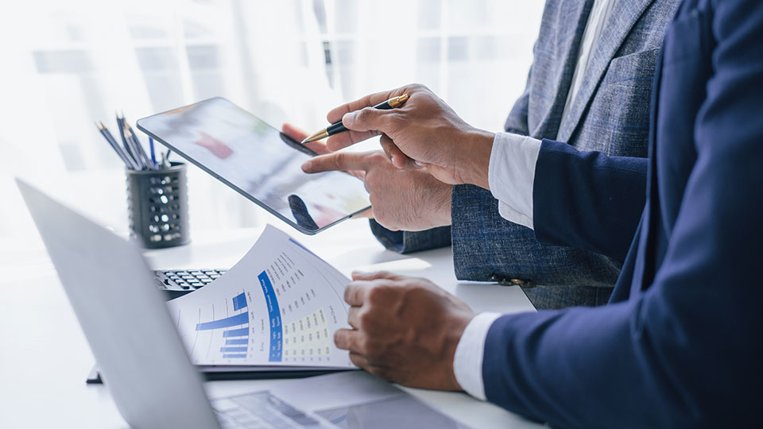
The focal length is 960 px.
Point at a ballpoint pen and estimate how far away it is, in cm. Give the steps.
Location: (341, 126)
Edges: (302, 143), (407, 96)
Size in the image = √((407 - 302)² + (143 - 96)²) = 115 px
Real size ≈ 13.3 cm
Distance from the camera = focal length · real size / size in the image = 960 · 13.3 / 115 = 111.0 cm
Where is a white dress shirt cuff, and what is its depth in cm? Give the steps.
Location: (513, 175)
Edges: (512, 133), (516, 222)
Size in the image = √((516 - 512)² + (222 - 133)²) = 89 px
Real size ≈ 9.3 cm
Distance from the camera = focal length · real size / size in the image = 960 · 9.3 / 89 = 100.3 cm
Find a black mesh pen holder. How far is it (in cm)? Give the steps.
Location: (159, 206)
Edges: (156, 170), (162, 247)
Size in the image = √((162 - 156)² + (247 - 170)²) = 77 px
Real size ≈ 9.5 cm
Distance from the camera = focal length · real size / size in the image = 960 · 9.5 / 77 = 118.4 cm
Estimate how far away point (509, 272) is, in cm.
102.2
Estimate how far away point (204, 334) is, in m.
0.856
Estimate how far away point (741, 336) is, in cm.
66.3
